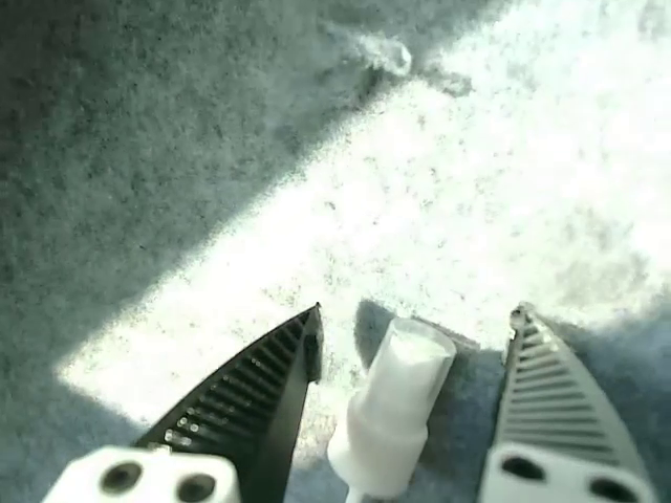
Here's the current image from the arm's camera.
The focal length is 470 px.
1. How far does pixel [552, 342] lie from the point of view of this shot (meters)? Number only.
0.102
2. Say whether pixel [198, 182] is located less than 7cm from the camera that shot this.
no
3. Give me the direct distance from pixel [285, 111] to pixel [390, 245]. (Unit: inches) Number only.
1.7
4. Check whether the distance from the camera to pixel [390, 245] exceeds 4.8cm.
yes
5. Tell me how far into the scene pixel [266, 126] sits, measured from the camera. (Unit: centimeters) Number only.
12.4
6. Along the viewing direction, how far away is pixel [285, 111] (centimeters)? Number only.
12.2
